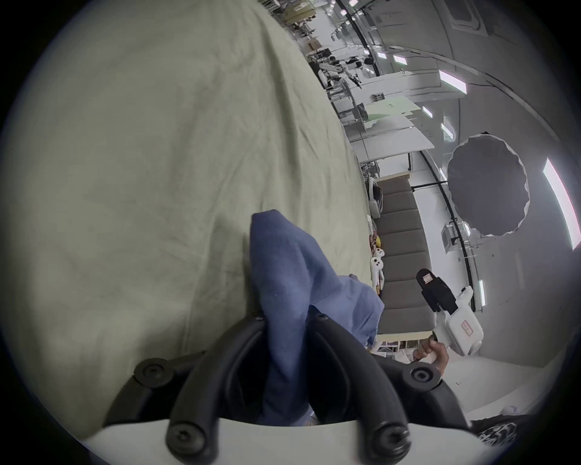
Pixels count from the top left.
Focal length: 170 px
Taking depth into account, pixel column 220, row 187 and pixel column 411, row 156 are 1032.7 cm apart.
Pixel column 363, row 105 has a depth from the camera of 280.5 cm.
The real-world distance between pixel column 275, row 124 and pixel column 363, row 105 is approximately 404.6 cm.
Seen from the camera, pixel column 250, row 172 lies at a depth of 12.2 cm.
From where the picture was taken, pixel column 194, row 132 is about 8.1 cm away.
